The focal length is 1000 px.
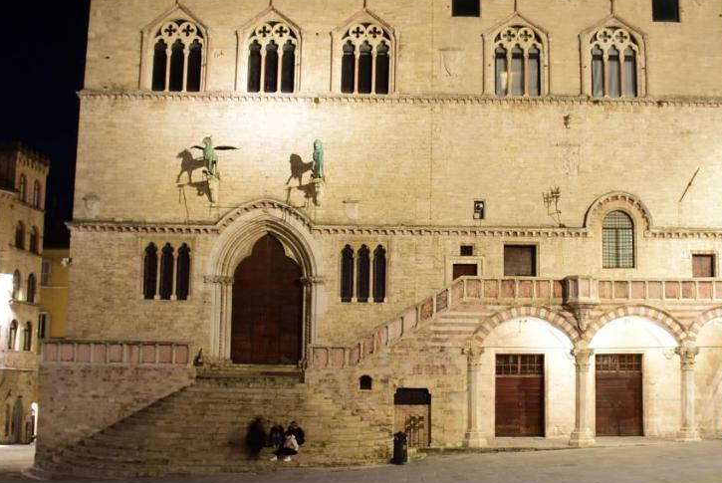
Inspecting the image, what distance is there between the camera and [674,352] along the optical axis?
31175 mm

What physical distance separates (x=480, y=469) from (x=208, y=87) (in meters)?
17.0

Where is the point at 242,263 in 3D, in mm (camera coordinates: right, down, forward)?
(-3959, 730, 34195)

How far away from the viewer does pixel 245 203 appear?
33.7 meters

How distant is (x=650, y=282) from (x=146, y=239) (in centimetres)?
1653

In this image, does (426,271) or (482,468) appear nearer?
(482,468)

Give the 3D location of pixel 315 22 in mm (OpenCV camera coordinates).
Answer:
(-1564, -7561, 34575)

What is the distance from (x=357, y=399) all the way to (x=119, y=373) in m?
7.52

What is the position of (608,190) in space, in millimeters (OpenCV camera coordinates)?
(8387, -1719, 33157)

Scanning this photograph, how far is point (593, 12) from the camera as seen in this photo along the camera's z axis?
1348 inches

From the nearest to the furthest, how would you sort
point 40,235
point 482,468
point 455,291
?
point 482,468
point 455,291
point 40,235

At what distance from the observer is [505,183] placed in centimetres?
3343

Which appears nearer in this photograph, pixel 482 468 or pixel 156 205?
pixel 482 468

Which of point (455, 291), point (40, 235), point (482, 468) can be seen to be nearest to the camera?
point (482, 468)

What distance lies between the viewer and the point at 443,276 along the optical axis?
33107 millimetres

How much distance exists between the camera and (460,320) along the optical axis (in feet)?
99.9

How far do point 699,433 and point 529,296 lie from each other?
6.95 metres

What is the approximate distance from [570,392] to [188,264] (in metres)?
13.2

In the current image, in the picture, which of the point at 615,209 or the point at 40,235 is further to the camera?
the point at 40,235

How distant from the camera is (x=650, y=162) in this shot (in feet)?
109

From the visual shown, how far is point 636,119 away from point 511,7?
585 centimetres

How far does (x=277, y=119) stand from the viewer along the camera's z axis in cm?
3411

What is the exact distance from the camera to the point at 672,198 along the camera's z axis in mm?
33073
